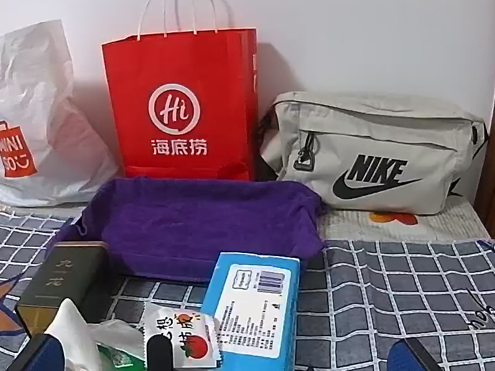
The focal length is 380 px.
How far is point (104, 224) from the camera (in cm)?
58.1
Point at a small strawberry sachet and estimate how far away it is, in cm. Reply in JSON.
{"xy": [190, 339], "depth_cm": 30.9}
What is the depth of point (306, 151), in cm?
58.3
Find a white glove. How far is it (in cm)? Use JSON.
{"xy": [87, 365], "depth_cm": 27.4}
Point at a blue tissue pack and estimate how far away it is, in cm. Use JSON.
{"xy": [254, 327], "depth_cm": 33.2}
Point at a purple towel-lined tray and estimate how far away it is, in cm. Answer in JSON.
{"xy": [199, 222], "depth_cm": 58.3}
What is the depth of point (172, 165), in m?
0.64
